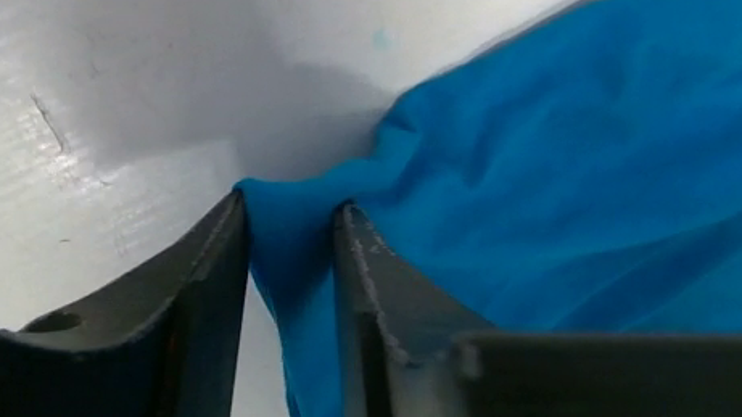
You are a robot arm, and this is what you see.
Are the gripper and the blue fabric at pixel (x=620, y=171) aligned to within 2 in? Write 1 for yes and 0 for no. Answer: 0
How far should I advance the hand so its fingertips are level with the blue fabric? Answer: 1.6 in or so.
